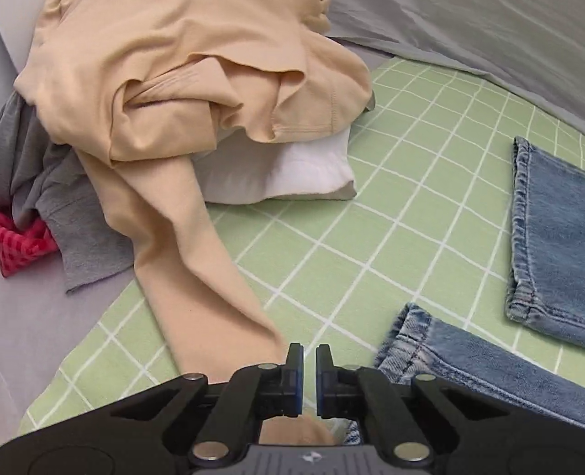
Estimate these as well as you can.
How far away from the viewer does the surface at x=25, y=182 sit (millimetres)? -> 236 millimetres.
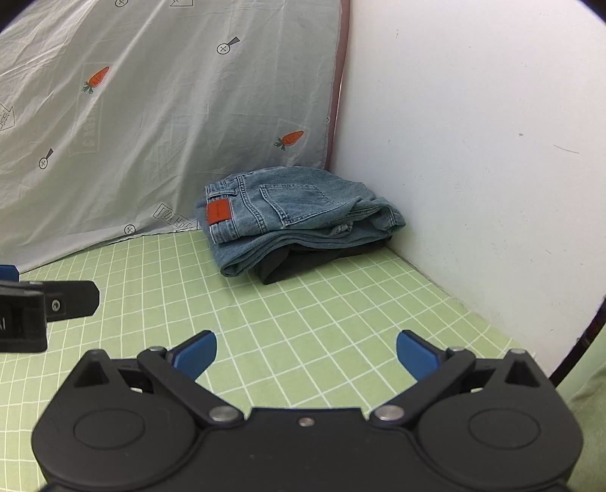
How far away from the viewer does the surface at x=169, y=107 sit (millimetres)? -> 475 millimetres.
